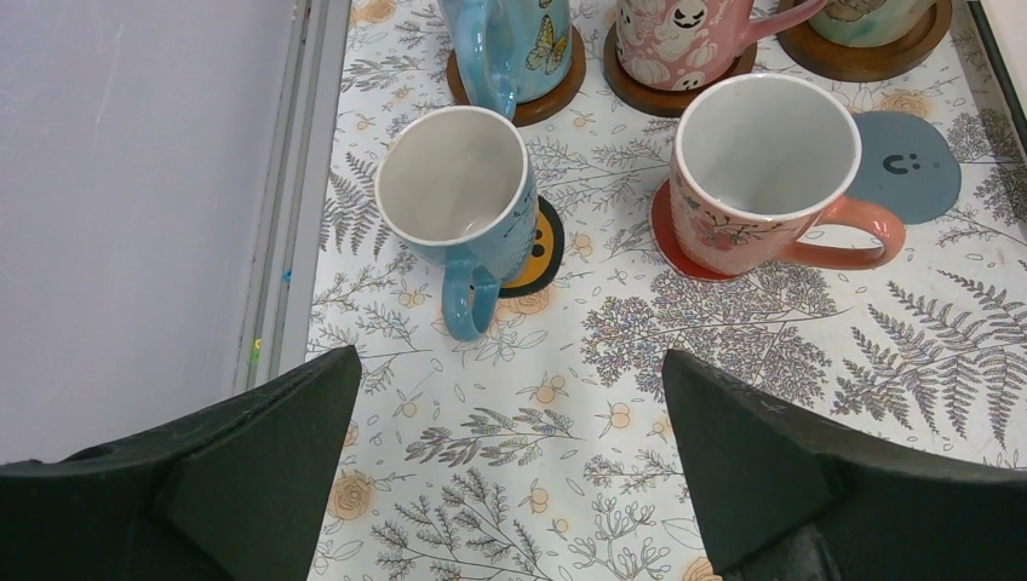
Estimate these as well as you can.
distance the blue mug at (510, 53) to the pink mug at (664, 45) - 9.8 cm
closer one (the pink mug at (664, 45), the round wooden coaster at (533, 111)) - The pink mug
